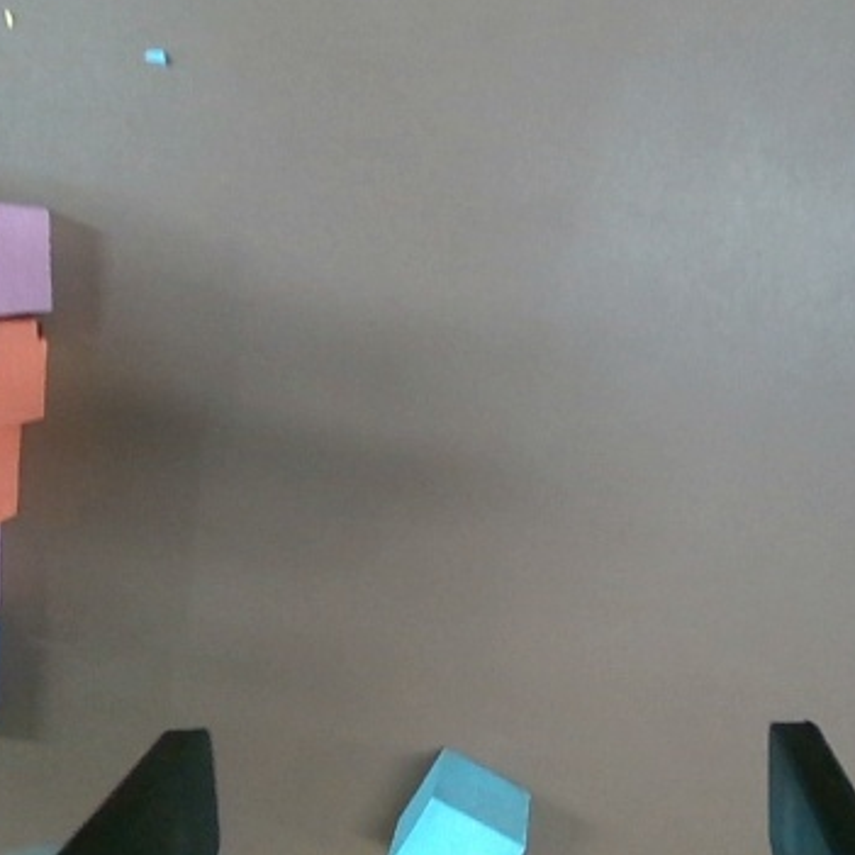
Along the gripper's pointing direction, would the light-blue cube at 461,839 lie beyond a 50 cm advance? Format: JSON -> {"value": false}
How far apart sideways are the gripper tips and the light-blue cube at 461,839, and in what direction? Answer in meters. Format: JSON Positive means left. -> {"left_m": 0.039}
